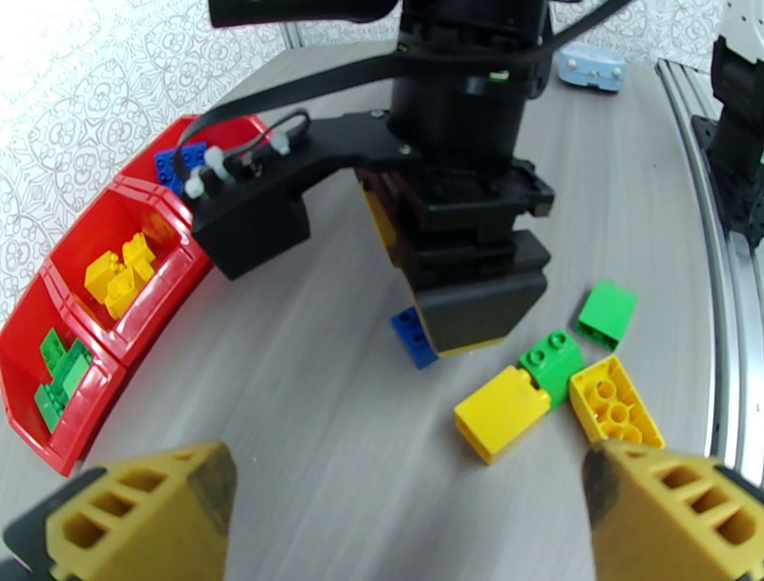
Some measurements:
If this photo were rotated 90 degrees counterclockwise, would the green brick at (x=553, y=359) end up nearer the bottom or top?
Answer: top
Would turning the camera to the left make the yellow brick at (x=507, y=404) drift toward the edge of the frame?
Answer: yes
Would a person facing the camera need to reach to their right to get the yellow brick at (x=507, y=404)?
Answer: no
